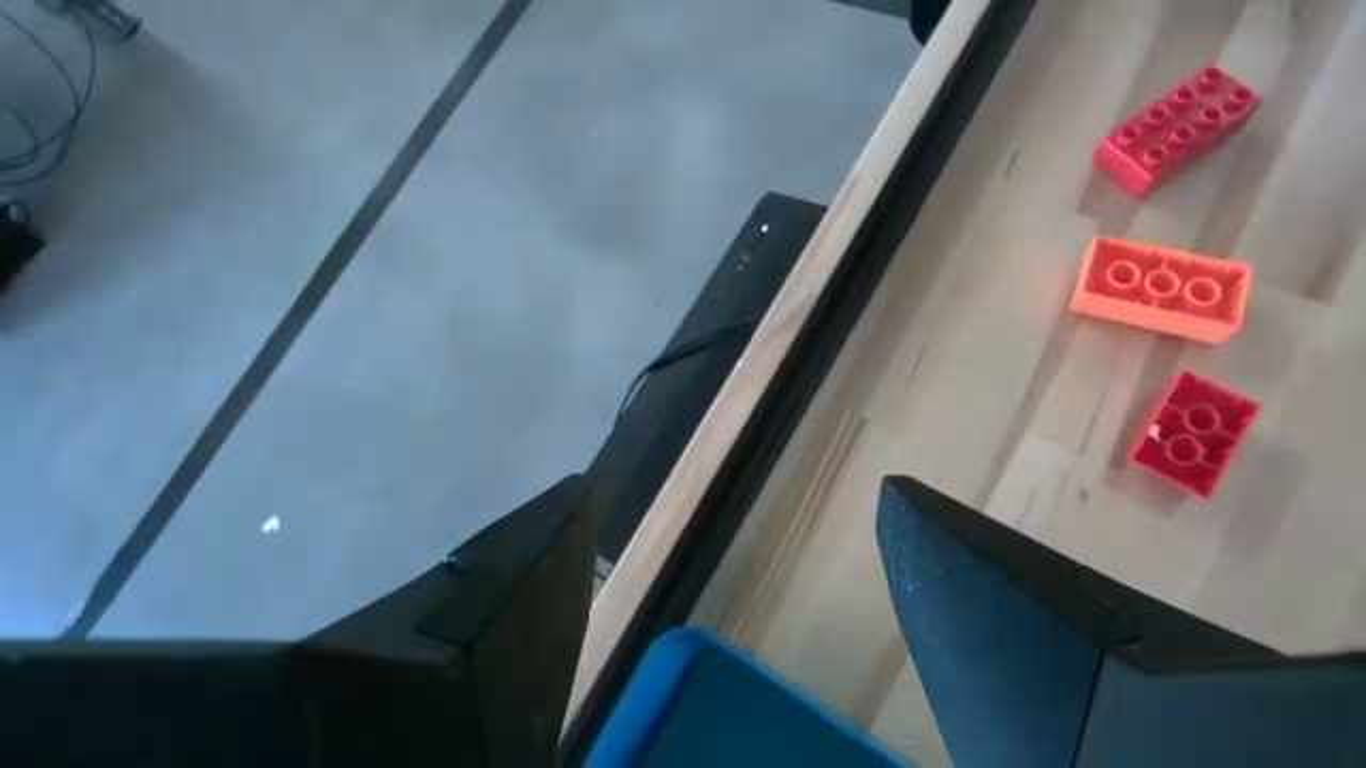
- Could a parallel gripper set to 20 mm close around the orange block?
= No.
